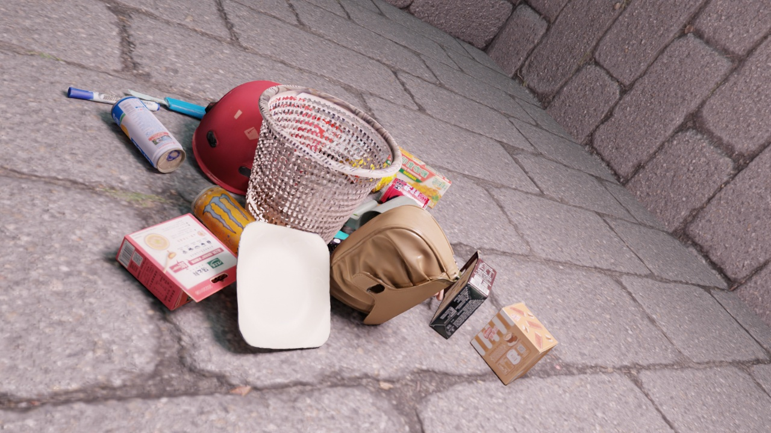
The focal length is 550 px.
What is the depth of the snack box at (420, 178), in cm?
128.5
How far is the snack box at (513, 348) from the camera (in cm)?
95.1
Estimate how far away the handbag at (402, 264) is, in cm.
81.3
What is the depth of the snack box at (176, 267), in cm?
71.4
